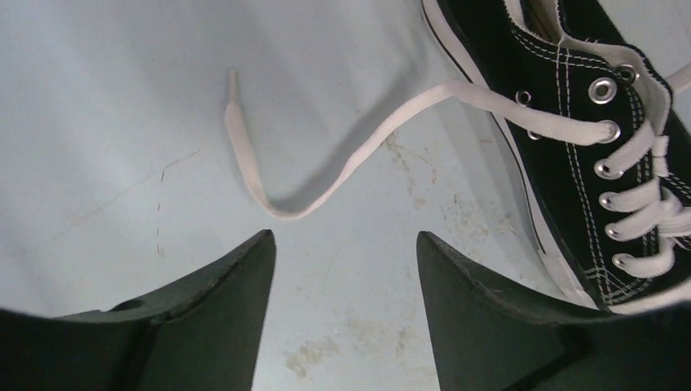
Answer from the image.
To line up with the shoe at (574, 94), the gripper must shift right.
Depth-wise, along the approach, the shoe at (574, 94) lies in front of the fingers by 4.0 cm.
